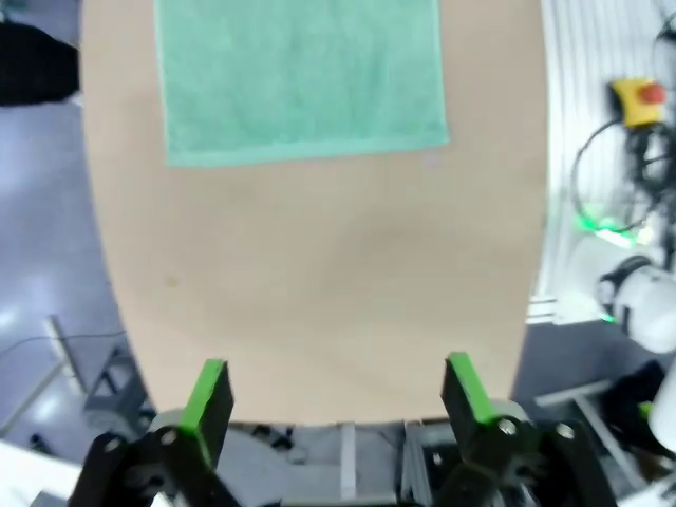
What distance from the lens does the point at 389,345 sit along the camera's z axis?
521 mm

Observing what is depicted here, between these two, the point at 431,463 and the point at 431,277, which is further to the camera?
the point at 431,463

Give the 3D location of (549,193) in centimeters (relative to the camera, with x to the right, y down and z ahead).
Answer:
(36.4, -11.3, 57.8)

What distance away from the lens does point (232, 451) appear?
74.90 inches

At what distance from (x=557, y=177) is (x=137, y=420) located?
163.6 cm

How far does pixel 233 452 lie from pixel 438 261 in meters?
1.92

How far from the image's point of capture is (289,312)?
1.657 feet

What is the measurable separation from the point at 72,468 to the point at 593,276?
123.3 centimetres

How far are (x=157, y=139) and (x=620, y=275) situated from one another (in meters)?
0.69

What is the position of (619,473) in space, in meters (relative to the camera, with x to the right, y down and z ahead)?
(1.292, 0.975, 1.199)

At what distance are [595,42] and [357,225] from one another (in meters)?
0.54

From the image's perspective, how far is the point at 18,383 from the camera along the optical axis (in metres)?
1.78

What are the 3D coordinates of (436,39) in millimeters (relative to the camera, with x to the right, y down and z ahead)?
(115, -253, 380)

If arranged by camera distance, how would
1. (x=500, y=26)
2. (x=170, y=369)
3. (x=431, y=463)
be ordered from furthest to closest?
(x=431, y=463)
(x=170, y=369)
(x=500, y=26)

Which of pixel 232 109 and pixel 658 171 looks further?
pixel 658 171

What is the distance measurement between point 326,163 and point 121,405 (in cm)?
137.9

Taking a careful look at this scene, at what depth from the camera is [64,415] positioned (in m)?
1.84

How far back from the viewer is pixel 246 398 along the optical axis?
0.56m

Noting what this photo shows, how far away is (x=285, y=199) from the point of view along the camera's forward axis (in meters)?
0.45

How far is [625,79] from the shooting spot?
1.518 feet

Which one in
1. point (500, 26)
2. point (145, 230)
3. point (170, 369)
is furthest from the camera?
point (170, 369)

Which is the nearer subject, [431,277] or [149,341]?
[431,277]

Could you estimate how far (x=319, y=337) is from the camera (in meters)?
0.52
